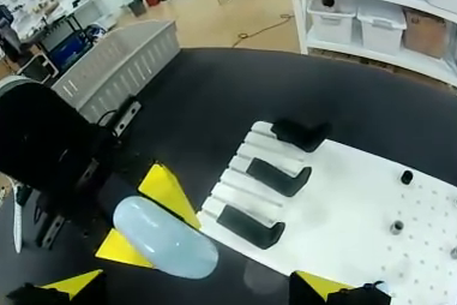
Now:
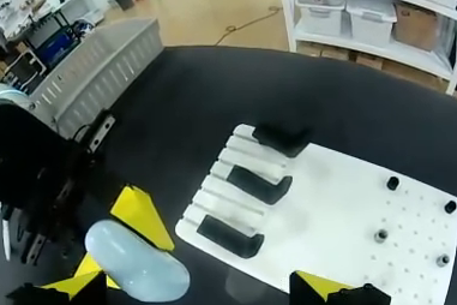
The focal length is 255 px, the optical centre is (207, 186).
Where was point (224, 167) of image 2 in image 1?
[243, 161]
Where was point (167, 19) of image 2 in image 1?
[181, 24]
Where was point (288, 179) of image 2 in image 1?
[307, 170]
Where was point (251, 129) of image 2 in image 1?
[269, 125]
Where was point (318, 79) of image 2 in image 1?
[332, 80]
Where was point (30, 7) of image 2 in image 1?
[43, 10]
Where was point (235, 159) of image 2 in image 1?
[254, 153]
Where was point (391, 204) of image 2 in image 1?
[405, 198]
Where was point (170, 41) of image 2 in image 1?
[187, 43]
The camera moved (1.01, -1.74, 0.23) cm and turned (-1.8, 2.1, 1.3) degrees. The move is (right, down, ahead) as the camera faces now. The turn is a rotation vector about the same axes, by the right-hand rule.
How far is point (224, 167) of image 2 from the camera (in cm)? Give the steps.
In image 1: (243, 161)
Lens distortion: small
With the camera's turn undone = (243, 161) rotated by (1.8, -2.1, -1.3) degrees = (233, 152)
Shift in y = 152 - 167 = -15 px
Pixels from centre = 152 - 186 = -34 px
Depth = (focal length * move down - pixels from centre * move ahead) / shift = (255 * (-1.74) - (-34) * 0.23) / (-15) = (-443.7 - (-7.82)) / (-15) = -435.88 / (-15) = 29.1 cm
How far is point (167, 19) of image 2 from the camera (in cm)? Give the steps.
In image 1: (181, 24)
Lens distortion: too large to triangulate
Depth by eye ≈ 241.6 cm
